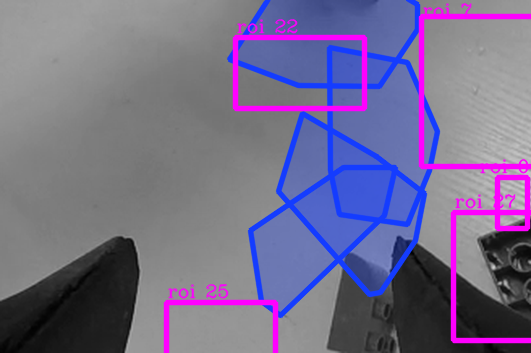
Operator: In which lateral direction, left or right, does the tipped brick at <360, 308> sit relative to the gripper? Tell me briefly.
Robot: I'm going with right.
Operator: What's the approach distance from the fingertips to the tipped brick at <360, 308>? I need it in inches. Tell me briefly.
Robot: Around 2.4 inches to go.
